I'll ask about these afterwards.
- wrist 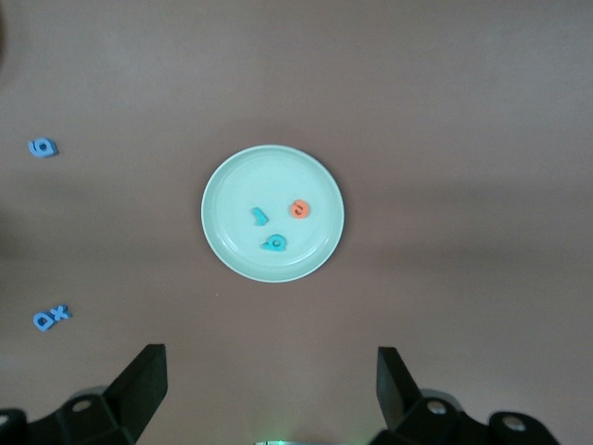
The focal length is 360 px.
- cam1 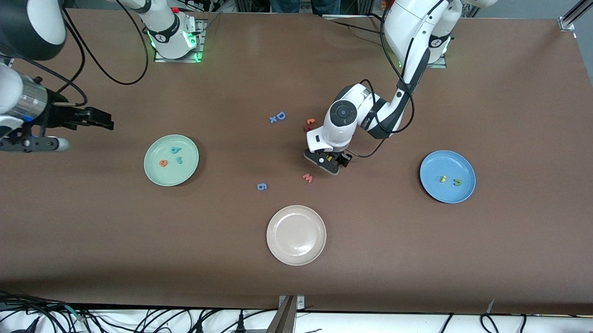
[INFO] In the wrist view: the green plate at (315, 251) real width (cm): 20
